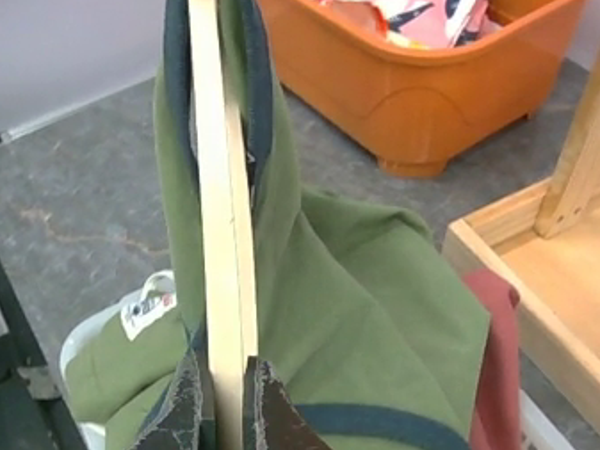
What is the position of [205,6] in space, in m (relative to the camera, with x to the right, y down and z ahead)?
(-0.023, -0.053, 0.171)

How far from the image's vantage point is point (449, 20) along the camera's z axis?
0.782 meters

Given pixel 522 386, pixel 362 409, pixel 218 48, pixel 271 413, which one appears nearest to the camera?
pixel 271 413

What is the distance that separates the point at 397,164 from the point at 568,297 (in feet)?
0.706

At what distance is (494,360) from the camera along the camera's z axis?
44.2 cm

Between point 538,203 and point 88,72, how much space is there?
59.4 cm

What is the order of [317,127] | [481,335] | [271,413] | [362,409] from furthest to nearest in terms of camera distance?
[317,127]
[481,335]
[362,409]
[271,413]

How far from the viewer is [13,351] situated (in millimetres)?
618

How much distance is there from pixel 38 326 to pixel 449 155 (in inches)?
17.56

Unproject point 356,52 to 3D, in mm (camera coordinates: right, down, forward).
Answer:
(52, -159, 666)

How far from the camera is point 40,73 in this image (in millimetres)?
887

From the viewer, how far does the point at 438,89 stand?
65.4cm

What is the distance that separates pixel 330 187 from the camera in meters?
0.752

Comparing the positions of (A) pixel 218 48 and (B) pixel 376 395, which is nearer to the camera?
(A) pixel 218 48

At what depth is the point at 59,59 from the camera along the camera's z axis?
0.891 meters

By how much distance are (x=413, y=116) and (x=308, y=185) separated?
13.7 cm

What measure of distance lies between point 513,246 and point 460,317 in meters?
0.282

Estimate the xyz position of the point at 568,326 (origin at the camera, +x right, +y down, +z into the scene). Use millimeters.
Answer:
(234, 89, 621)

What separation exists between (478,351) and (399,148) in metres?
0.346

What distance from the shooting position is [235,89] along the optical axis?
17.1cm

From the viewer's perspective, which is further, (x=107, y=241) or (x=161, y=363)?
(x=107, y=241)

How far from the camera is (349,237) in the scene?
0.466m

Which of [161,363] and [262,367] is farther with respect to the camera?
[161,363]
